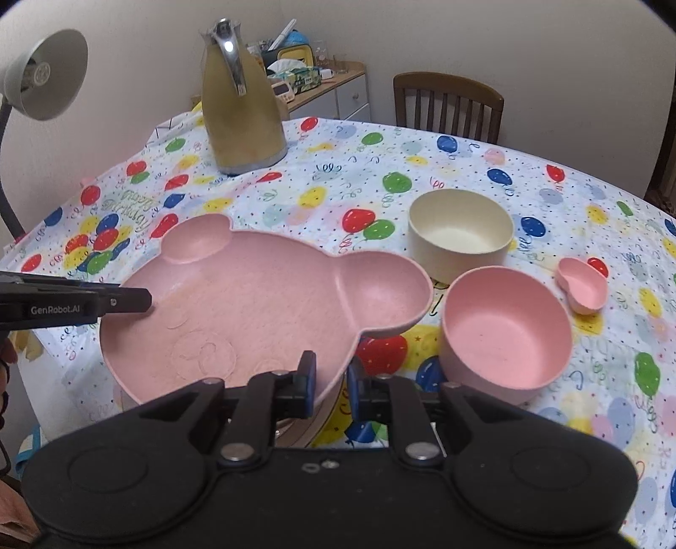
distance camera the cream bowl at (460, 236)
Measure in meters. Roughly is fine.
roughly 0.35 m
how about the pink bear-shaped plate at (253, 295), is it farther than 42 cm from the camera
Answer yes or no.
no
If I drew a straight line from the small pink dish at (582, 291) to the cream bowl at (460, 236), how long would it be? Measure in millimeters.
roughly 165 mm
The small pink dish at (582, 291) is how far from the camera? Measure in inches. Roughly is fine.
roughly 11 in
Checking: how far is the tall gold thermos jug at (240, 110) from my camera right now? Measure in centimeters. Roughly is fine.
roughly 44 cm
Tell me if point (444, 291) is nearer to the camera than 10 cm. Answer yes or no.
no
